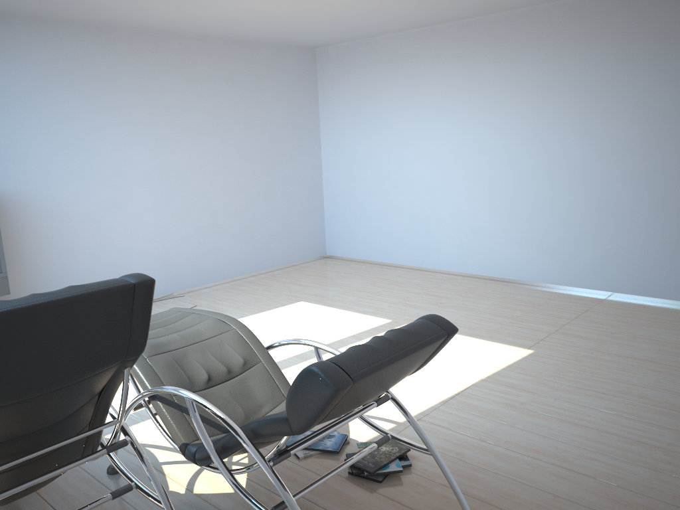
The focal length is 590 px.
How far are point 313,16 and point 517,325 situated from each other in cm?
368

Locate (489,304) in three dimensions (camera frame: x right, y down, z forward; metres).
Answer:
(1.50, 0.50, 5.90)

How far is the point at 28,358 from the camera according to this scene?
5.93 ft

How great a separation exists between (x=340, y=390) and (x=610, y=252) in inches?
193

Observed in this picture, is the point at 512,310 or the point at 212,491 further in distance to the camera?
the point at 512,310

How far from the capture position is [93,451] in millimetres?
2547

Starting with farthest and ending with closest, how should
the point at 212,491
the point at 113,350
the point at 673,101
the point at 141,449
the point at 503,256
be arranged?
1. the point at 503,256
2. the point at 673,101
3. the point at 212,491
4. the point at 141,449
5. the point at 113,350

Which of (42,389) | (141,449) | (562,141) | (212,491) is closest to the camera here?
(42,389)

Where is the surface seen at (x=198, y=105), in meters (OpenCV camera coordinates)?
(-1.63, -1.73, 6.81)

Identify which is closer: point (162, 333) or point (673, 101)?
point (162, 333)

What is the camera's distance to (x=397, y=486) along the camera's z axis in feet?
9.48

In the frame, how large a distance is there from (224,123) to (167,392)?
5.07 metres

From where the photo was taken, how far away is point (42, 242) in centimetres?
567

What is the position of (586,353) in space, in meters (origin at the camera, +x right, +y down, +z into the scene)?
(1.88, 0.75, 4.49)

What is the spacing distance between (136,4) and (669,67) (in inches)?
189

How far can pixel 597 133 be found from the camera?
19.1ft

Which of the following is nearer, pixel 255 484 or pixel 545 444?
pixel 255 484

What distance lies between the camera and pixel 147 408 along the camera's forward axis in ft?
9.43

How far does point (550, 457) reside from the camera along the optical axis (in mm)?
3080

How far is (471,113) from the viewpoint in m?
6.69

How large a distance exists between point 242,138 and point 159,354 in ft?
15.7

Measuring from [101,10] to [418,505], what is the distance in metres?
5.00

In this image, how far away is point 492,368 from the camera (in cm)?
428
